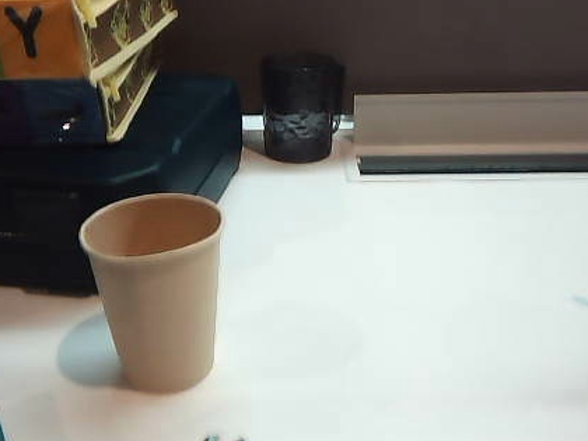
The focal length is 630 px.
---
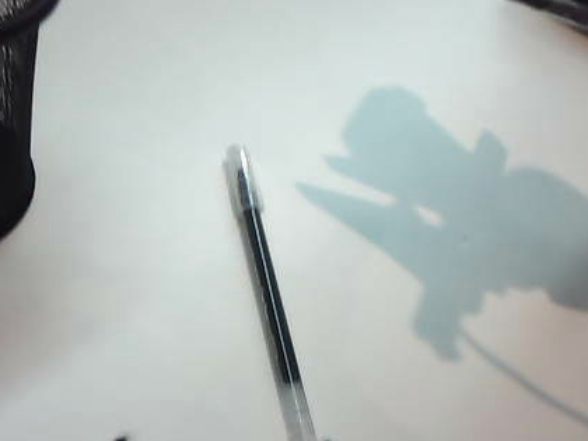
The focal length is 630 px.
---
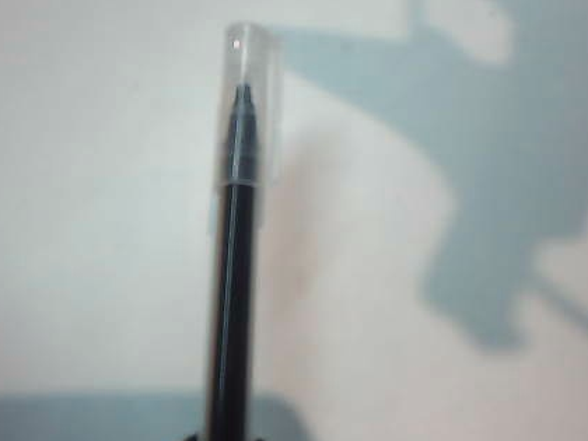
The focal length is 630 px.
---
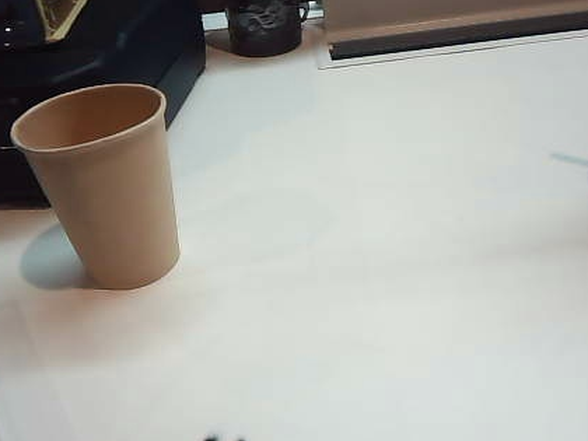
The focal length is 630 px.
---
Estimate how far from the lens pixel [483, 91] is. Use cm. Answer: 50.8
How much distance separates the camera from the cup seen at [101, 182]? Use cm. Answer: 30.3
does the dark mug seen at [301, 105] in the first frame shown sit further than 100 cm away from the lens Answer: no
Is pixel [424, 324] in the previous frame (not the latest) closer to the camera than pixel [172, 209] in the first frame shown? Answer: yes
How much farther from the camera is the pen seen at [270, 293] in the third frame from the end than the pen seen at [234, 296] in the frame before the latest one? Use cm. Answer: 14.0
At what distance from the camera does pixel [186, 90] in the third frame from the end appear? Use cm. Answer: 31.3
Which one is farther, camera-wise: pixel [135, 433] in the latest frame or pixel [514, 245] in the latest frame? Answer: pixel [514, 245] in the latest frame
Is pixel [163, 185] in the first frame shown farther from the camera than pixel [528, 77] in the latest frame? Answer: no
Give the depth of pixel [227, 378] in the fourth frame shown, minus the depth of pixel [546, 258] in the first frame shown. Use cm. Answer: -19.9
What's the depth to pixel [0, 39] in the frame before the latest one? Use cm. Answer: 16.9
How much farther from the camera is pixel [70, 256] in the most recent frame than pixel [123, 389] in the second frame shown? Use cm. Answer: 16.8
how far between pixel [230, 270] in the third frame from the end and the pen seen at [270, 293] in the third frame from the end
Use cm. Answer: 1.9
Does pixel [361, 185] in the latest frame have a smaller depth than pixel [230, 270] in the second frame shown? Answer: no
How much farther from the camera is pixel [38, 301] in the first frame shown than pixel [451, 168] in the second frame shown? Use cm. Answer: 9.1
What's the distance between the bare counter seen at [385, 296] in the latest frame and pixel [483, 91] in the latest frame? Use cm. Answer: 25.6
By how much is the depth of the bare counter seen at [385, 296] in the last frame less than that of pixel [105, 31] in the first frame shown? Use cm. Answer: 11.9
